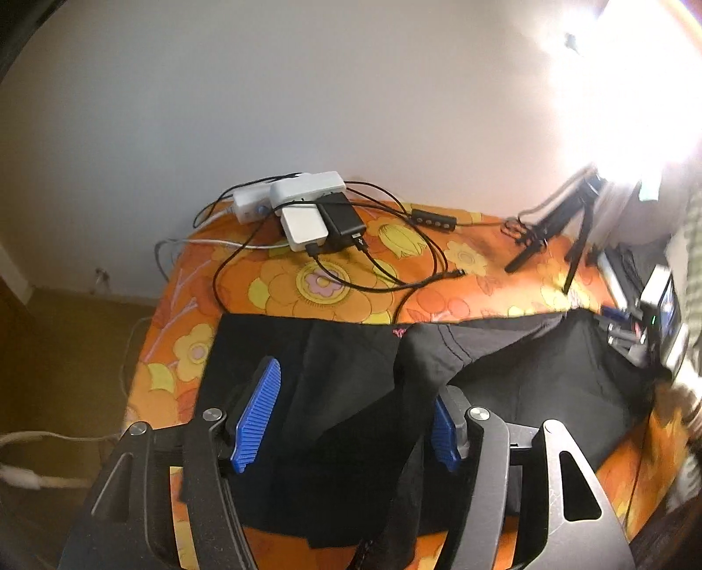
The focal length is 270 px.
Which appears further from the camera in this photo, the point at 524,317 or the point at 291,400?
the point at 524,317

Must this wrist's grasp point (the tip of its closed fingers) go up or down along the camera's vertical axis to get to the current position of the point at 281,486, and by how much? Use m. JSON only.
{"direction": "down", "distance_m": 0.126}

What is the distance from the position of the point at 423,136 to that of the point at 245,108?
0.808 ft

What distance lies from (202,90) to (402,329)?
1.291 ft

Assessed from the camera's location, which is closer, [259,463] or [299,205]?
[259,463]

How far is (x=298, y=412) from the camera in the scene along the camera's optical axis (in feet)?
0.701

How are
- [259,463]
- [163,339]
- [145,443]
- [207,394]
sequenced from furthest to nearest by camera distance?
[163,339] → [207,394] → [259,463] → [145,443]

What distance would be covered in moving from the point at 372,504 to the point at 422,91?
44.4 centimetres

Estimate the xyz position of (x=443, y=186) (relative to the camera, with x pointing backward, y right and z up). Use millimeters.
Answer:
(-392, 155, 165)

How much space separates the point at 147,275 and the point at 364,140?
1.917ft

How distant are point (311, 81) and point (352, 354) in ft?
1.060

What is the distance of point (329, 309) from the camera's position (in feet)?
0.930

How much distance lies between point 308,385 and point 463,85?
396 millimetres

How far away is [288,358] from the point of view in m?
0.245

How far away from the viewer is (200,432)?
0.065 m

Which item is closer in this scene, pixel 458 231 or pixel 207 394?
pixel 207 394

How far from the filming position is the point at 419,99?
0.915 feet

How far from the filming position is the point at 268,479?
17.6 cm

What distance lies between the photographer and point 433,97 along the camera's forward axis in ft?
0.900

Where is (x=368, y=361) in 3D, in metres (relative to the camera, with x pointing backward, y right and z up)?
(-0.243, 0.020, -0.067)

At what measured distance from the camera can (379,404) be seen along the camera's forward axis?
0.214 metres

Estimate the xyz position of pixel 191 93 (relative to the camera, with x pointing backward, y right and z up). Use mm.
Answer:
(-247, -210, 266)

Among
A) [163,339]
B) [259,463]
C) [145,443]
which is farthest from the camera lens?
[163,339]

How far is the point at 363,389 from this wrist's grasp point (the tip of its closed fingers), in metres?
0.111

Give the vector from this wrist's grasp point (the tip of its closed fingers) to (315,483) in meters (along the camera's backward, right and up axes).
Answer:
(-0.045, -0.025, -0.122)

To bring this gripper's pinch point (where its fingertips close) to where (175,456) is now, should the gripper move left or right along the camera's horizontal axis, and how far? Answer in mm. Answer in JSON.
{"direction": "left", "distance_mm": 51}

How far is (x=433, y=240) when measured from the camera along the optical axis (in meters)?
0.364
